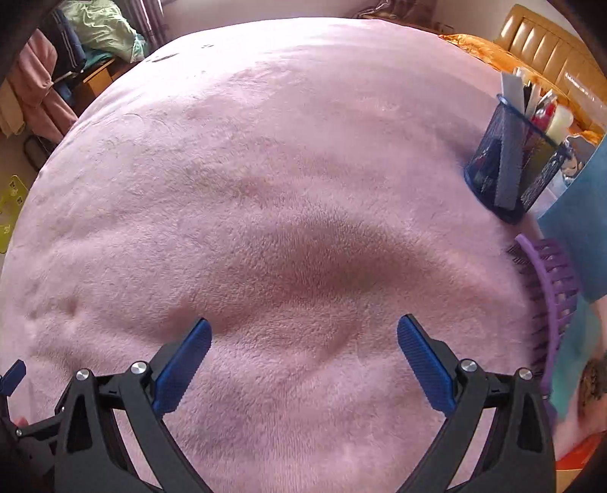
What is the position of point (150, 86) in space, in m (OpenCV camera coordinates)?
(-0.247, -0.265, 0.235)

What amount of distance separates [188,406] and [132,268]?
98 millimetres

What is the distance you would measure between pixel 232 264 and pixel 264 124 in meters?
0.13

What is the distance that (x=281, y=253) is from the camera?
0.445ft

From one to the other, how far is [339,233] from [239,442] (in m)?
0.14

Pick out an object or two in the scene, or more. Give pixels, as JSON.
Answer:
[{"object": "blue mesh holder", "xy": [512, 167]}, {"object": "purple comb", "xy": [553, 295]}]

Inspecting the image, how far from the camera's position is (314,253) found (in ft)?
0.45

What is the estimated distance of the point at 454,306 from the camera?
0.414ft

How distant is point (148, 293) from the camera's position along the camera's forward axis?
0.12m

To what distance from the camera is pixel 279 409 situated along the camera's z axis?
0.348ft

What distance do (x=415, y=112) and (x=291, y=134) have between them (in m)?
0.15

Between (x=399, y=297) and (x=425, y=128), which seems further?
(x=425, y=128)

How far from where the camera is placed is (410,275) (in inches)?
5.25

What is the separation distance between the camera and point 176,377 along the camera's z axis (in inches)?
2.74

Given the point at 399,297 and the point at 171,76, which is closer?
the point at 399,297

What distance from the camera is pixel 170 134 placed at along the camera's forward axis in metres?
0.17

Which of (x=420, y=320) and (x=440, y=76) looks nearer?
(x=420, y=320)

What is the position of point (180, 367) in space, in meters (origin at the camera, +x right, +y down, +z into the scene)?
(-0.049, 0.045, 0.074)
